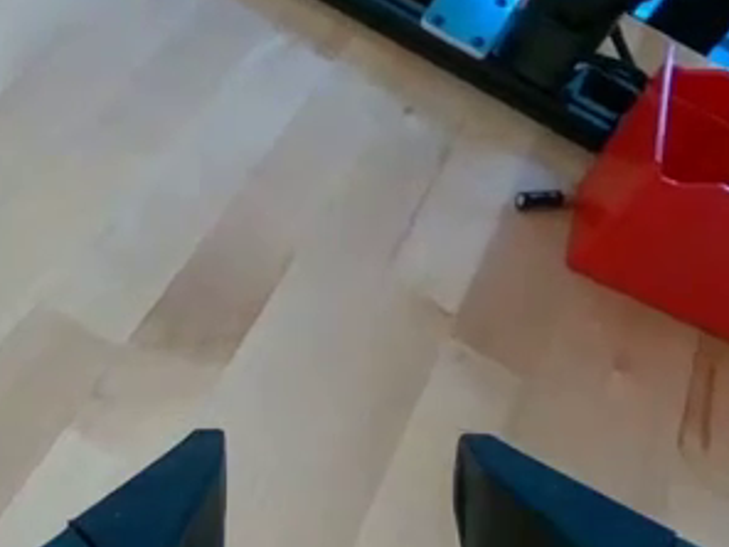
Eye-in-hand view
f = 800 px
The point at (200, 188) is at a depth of 0.442 m.
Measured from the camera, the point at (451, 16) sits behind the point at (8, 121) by 0.156 m.
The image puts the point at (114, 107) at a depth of 0.454 m.
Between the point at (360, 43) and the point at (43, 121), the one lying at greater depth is the point at (360, 43).
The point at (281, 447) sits 0.372 m from the camera.
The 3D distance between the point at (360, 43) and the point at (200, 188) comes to 0.183 m.
